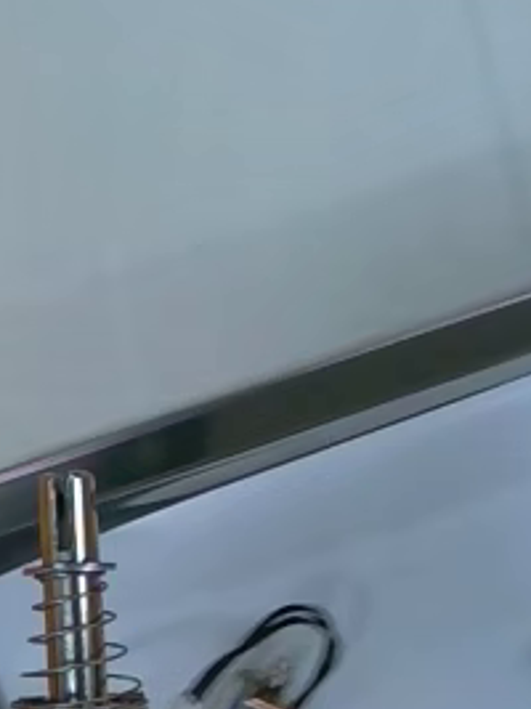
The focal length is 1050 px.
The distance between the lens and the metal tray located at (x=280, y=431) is 21.2 centimeters.
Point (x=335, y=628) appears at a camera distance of 24.9 centimeters.
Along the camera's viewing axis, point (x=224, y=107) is 23.3 centimeters out.
